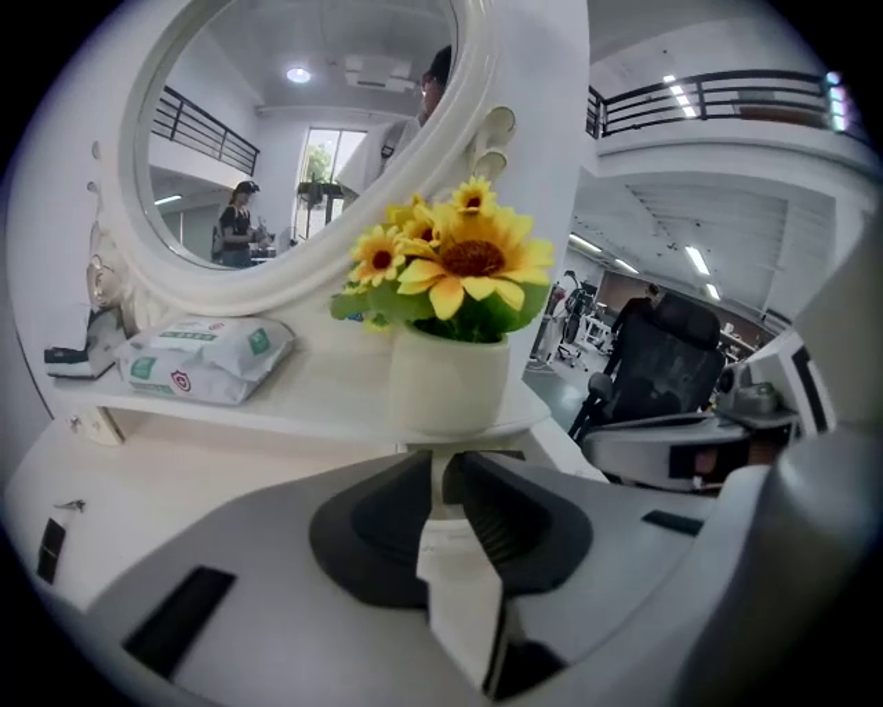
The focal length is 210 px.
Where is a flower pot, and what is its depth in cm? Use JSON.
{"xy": [446, 387], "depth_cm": 14.0}
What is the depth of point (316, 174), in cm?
17.0
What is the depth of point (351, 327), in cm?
23.2
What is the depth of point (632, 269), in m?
3.797
